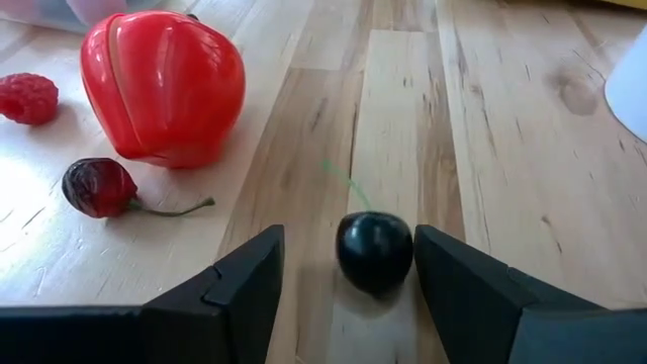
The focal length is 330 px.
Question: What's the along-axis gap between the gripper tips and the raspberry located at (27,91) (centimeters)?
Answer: ~6.3 centimeters

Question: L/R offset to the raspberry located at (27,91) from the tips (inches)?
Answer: 6.0 inches left

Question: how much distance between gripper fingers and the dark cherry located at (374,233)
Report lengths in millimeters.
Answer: ~13 millimeters

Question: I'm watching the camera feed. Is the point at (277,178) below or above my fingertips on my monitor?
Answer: above

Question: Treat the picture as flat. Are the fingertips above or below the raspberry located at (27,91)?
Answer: below

